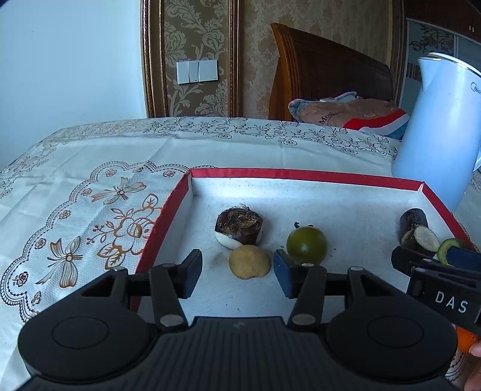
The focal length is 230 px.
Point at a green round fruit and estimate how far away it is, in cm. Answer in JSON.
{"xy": [307, 245], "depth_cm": 16.6}
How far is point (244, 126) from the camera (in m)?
0.47
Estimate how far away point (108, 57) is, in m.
0.58
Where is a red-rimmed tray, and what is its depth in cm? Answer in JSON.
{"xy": [301, 175], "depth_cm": 24.3}
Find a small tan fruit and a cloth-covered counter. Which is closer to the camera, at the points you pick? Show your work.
Small tan fruit: at (249, 262), depth ≈ 15.9 cm
Cloth-covered counter: at (90, 186), depth ≈ 27.7 cm
Depths: 15.9 < 27.7
Closer: small tan fruit
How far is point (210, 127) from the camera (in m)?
0.46
